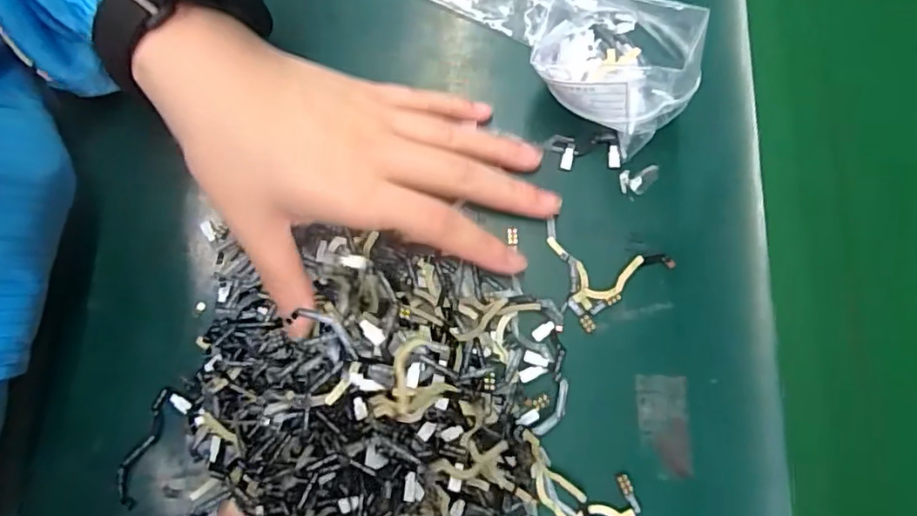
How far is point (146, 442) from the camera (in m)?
0.277
